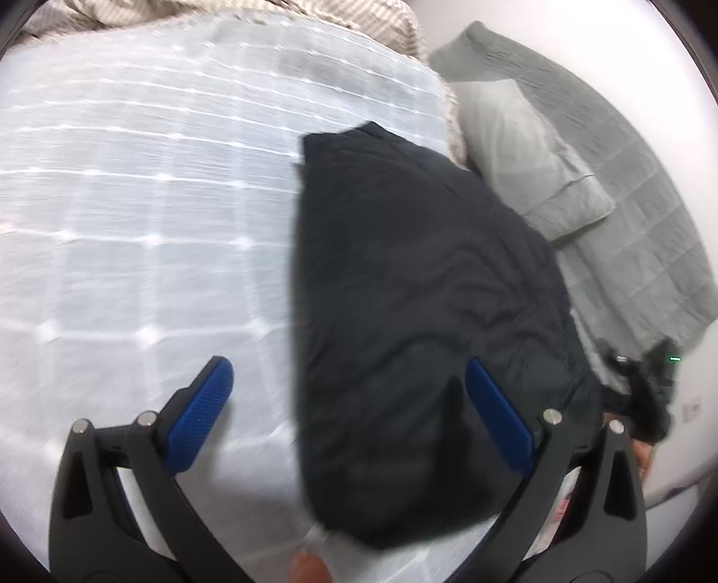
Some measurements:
Query: Quick one: depth of pixel (128, 383)? Reply in plain English.
Result: Pixel (128, 383) sits 10.5 cm from the camera.
Query: Which is further off, the grey pillow at (530, 166) or the checked white sheet at (134, 202)? Reply in plain English.
Result: For the grey pillow at (530, 166) versus the checked white sheet at (134, 202), the deeper object is the grey pillow.
Query: How far from the camera would you say the dark jacket at (416, 314) is? Reply in plain English.
Result: In this image, the depth of the dark jacket at (416, 314) is roughly 14.2 cm.
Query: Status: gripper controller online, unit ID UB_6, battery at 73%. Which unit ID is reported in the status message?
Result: UB_6
Query: How far does the dark jacket at (416, 314) sit from pixel (128, 383)? Reply in plain English.
Result: Measured point to point, pixel (128, 383) and the dark jacket at (416, 314) are 16.2 cm apart.
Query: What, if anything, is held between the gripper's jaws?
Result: Nothing clearly held
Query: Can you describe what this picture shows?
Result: A gripper with blue pads reaches over a piece of dark fabric lying on a pale bedspread with a grid pattern, with grey cushions off to the right.
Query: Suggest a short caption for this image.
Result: Gripper above dark fabric on a bed
